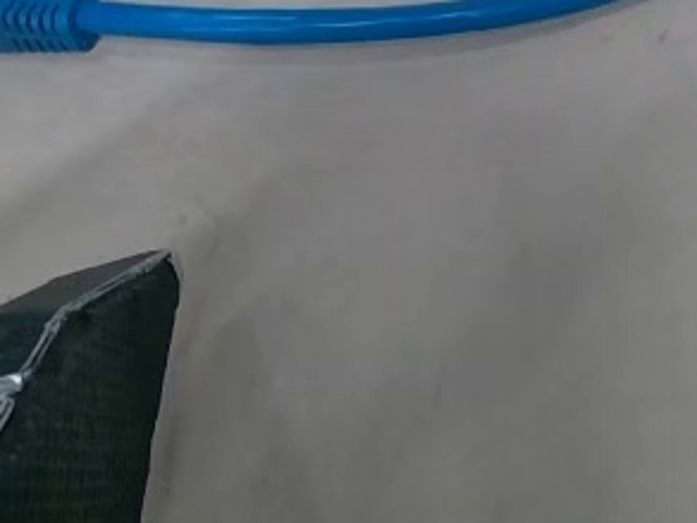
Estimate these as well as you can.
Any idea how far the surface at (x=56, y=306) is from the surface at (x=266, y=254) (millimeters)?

37 millimeters

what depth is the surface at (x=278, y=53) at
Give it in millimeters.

133 millimeters

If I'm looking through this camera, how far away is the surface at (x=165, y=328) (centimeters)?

10.2 centimeters

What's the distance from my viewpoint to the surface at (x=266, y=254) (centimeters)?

11.4 centimeters

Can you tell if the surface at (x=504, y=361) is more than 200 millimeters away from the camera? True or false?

False

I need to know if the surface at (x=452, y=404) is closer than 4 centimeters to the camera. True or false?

False

